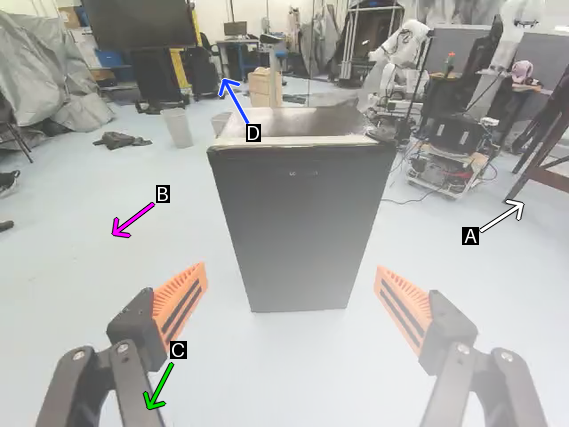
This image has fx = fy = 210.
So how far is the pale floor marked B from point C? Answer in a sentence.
The estimated distance from point C to the pale floor marked B is 1.80 metres.

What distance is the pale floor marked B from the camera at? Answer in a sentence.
The pale floor marked B appears at a camera distance of 1.44 metres.

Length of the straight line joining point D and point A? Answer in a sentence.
Measured in 3D, the distance from point D to point A is 7.48 metres.

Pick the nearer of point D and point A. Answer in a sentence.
Between point D and point A, the one more in the foreground is point A.

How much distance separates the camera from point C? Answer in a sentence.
The range from the camera to point C is 0.08 metres.

